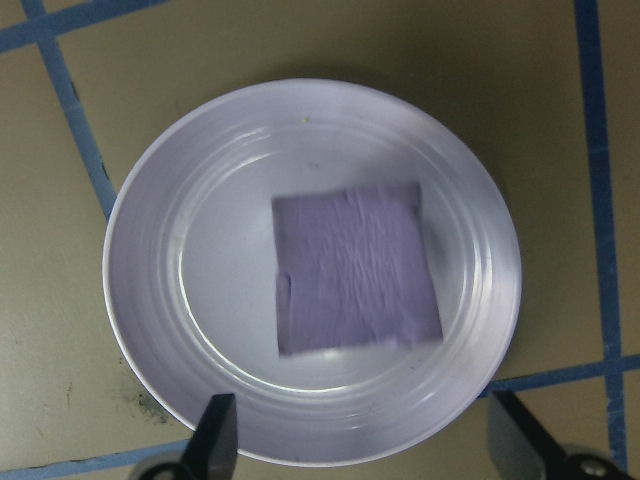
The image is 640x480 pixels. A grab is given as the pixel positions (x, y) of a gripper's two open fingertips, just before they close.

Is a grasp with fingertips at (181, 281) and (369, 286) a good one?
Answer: No

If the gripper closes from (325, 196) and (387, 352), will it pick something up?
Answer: No

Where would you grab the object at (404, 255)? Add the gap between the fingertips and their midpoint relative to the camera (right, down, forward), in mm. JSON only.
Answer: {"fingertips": [[259, 253], [453, 249]], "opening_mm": 86, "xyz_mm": [13, 6, 205]}

